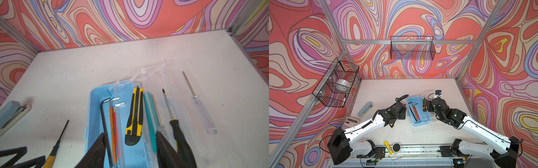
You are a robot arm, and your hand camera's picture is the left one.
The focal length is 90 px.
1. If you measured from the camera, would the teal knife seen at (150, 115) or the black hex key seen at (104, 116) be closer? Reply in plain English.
When the teal knife seen at (150, 115) and the black hex key seen at (104, 116) are compared by distance to the camera, the closer is the teal knife.
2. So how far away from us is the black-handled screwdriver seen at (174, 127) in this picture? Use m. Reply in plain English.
The z-distance from the camera to the black-handled screwdriver seen at (174, 127) is 0.190m.
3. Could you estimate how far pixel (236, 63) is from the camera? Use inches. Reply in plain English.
In camera coordinates, pixel (236, 63) has a depth of 14.4in.
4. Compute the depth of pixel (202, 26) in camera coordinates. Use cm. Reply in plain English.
From where the picture was taken, pixel (202, 26) is about 49.3cm away.
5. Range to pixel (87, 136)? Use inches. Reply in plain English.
From where the picture was taken, pixel (87, 136) is about 10.2in away.
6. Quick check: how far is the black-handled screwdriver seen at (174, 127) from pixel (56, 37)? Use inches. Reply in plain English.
The distance of the black-handled screwdriver seen at (174, 127) from pixel (56, 37) is about 30.3in.
